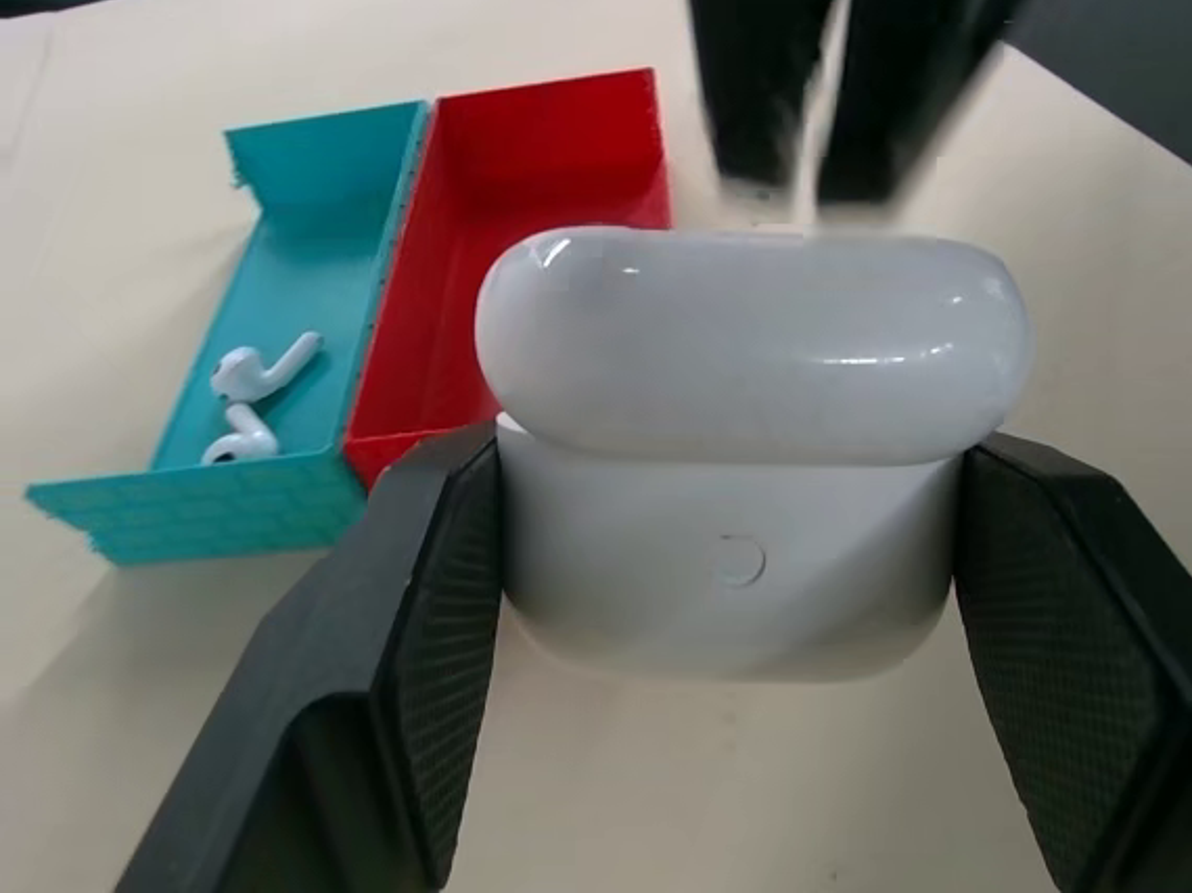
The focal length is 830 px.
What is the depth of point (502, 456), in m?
0.091
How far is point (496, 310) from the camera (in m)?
0.082
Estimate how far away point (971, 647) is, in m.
0.089
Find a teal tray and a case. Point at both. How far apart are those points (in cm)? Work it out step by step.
Teal tray: pixel (274, 266), depth ≈ 35.4 cm
Case: pixel (743, 442), depth ≈ 7.9 cm
Offset in the image plane ≈ 18.6 cm
Depth offset = 35.4 - 7.9 = 27.5 cm
Straight-line distance = √(offset in the image plane² + depth offset²) = √(18.6² + 27.5²) = 33.2 cm
